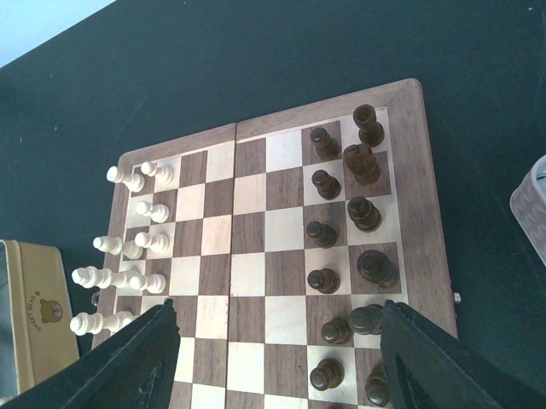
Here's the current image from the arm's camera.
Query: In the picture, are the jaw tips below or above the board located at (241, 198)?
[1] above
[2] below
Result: [2] below
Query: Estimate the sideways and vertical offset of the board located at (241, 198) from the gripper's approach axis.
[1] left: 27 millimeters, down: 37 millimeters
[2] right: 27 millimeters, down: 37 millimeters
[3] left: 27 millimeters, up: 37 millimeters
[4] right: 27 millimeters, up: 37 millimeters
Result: [1] left: 27 millimeters, down: 37 millimeters
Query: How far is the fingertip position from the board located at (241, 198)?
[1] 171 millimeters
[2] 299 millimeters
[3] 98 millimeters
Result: [1] 171 millimeters
